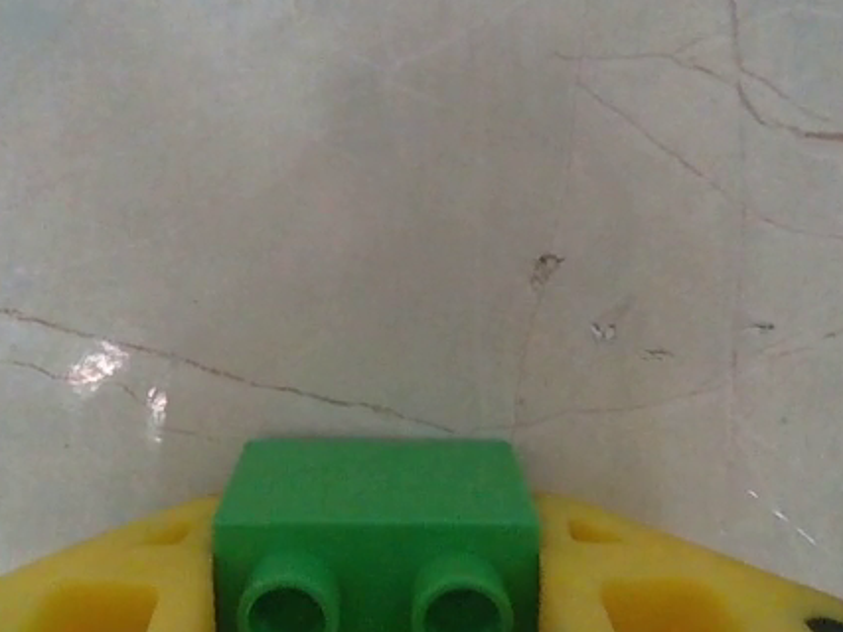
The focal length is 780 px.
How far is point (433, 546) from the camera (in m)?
0.074
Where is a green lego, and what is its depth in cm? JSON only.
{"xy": [378, 559], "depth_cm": 7.4}
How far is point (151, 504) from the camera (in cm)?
9.6
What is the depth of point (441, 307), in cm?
9.0
